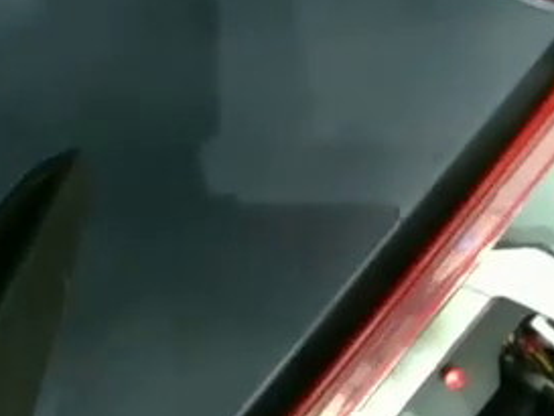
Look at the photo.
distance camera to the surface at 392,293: 7 inches
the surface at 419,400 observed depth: 36 inches
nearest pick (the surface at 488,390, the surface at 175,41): the surface at 175,41
